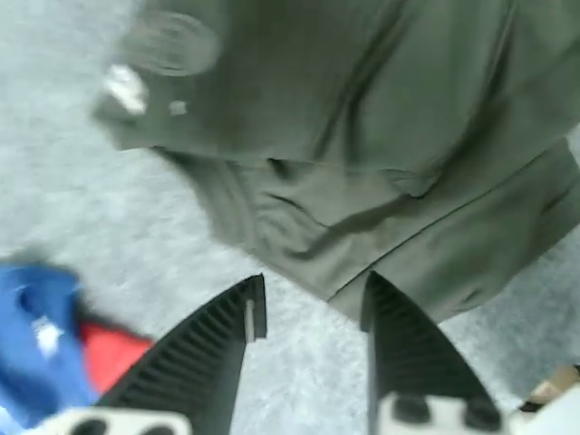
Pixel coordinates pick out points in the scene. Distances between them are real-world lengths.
The distance from the spot at pixel (88, 201) to the spot at pixel (536, 351) is 258 mm.
The distance from the camera to the spot at pixel (235, 116) is 188 mm.
The range from the camera to the spot at pixel (336, 293) is 226 mm.
In this image, the depth of the spot at pixel (197, 306) is roughly 236 mm.
Along the camera's viewing axis, the spot at pixel (428, 267) is 210 mm out.
